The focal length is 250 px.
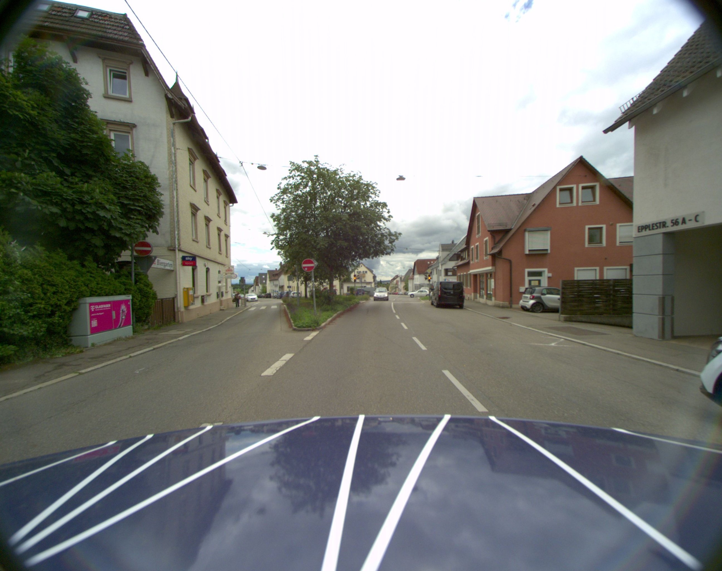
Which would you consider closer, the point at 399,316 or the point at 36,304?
the point at 36,304

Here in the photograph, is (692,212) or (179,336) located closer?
(692,212)

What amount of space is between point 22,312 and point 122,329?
9.51ft

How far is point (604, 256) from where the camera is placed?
53.7 feet

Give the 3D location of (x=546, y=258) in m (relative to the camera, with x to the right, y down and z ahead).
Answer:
(12.38, -1.99, 17.01)

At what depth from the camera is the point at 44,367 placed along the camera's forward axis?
6.18m

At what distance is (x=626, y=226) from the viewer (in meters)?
16.1

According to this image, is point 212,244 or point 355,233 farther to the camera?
point 212,244

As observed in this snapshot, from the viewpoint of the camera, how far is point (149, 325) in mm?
11155

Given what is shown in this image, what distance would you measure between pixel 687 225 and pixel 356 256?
574 inches

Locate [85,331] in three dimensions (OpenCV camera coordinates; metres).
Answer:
(-8.20, 1.26, 7.52)

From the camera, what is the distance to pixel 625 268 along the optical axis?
16151mm

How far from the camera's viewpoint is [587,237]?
54.2 feet

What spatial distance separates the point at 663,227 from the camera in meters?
6.68

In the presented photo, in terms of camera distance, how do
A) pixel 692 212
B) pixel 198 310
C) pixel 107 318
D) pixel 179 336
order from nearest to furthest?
1. pixel 692 212
2. pixel 107 318
3. pixel 179 336
4. pixel 198 310

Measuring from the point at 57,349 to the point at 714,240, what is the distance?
60.9ft

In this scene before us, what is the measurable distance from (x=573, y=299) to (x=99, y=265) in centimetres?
1831

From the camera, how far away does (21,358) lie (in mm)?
6215

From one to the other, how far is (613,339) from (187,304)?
1832cm

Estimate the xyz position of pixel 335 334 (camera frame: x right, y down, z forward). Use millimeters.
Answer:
(-951, 1642, 8968)

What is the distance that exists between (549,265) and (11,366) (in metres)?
23.9

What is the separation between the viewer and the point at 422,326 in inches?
402

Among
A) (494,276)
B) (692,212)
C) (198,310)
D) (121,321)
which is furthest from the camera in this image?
(494,276)
